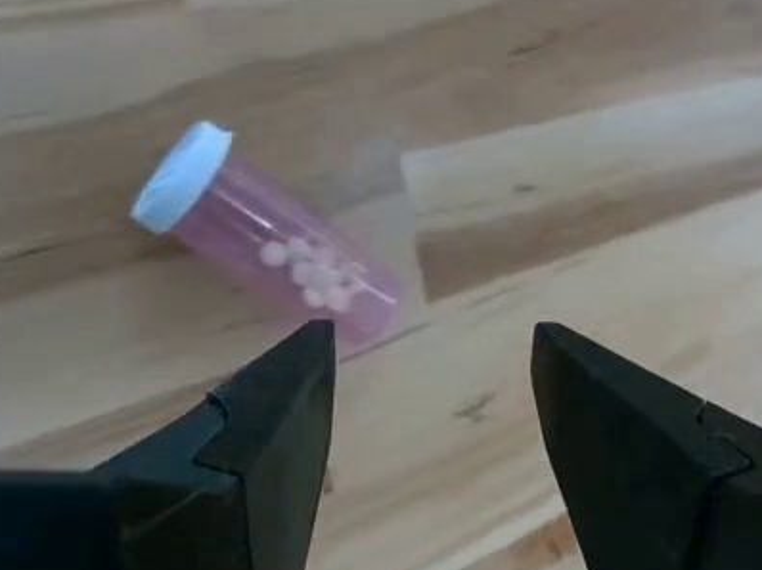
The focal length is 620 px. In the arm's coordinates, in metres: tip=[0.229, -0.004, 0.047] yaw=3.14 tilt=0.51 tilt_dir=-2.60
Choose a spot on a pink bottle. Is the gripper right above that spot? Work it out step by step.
Pink bottle: pixel (267, 249)
Where the gripper would land: (326, 297)
Error right in the image ≈ -0.017 m
Error up in the image ≈ 0.014 m
Image right, in the arm's axes = (cos(yaw), sin(yaw)) = (cos(3.14), sin(3.14)) = (-1.000, 0.002)
Image up, in the arm's axes = (-sin(yaw), cos(yaw)) = (-0.002, -1.000)
Move = error right · image right + error up · image up = -0.017 · (-1.000, 0.002) + 0.014 · (-0.002, -1.000) = (0.017, -0.014) m
New position = tip + move = (0.229, -0.004) + (0.017, -0.014) = (0.246, -0.018) m
Distance to move = √(0.017² + (-0.014)²) = 0.022 m
Lined up (within 0.02 m)? 0.022 ≥ 0.02, so no
